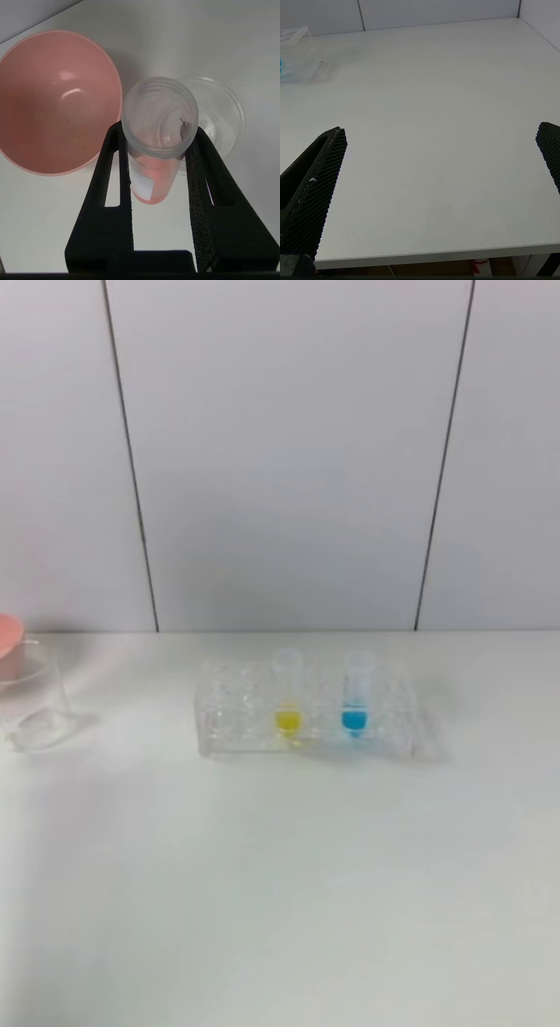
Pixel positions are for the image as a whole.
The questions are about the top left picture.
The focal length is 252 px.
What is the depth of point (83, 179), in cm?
32.8
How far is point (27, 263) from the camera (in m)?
0.34
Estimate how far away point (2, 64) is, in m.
0.27
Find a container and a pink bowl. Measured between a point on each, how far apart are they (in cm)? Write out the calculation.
Container: pixel (219, 117), depth ~ 30.2 cm
Pink bowl: pixel (52, 101), depth ~ 32.1 cm
Offset across the image ~ 20.9 cm
Depth offset = 32.1 - 30.2 = 1.9 cm
Total distance = sqrt(offset across the image**2 + depth offset**2) = sqrt(20.9**2 + 1.9**2) = 21.0 cm
